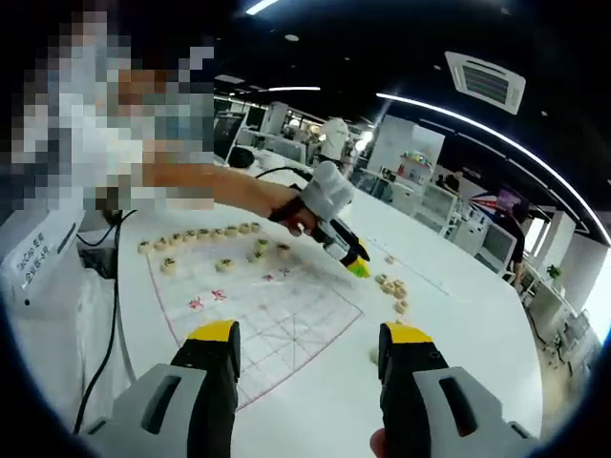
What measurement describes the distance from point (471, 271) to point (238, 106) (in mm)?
6048

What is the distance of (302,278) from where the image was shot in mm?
335

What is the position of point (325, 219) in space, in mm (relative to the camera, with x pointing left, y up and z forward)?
(-25, 18, 315)

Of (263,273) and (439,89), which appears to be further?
(439,89)

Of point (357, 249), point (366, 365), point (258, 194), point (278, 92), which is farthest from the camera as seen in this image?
point (278, 92)

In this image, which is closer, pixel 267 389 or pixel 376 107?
pixel 267 389

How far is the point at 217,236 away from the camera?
0.352m

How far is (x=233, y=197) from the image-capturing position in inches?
12.04

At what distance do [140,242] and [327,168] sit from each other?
345 mm

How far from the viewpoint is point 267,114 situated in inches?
187.79

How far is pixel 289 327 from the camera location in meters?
0.237

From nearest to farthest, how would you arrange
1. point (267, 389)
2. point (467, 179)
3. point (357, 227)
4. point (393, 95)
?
point (267, 389) → point (357, 227) → point (393, 95) → point (467, 179)

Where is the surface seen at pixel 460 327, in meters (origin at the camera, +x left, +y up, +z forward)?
(-0.320, -0.204, 0.299)

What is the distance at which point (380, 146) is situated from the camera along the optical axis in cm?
471.5

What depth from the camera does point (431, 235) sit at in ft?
2.750

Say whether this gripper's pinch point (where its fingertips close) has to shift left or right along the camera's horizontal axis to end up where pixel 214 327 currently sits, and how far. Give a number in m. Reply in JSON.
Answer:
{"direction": "left", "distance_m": 0.063}

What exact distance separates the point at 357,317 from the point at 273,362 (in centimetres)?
15.0

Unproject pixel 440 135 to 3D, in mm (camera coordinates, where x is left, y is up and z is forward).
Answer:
(-2698, 1960, 3147)

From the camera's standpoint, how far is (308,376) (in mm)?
180

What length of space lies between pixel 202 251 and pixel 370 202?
87.1cm

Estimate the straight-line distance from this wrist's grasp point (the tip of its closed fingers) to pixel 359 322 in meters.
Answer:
0.181

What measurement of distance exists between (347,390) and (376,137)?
5580 mm

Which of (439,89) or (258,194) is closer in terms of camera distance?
(258,194)

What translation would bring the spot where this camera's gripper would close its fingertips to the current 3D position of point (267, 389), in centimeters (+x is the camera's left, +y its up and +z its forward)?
(5.3, -10.4, 2.6)

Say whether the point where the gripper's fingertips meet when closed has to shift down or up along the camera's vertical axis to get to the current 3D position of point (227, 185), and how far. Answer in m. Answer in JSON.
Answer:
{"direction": "up", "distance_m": 0.128}

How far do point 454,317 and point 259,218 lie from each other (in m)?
0.523

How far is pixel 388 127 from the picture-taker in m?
4.505
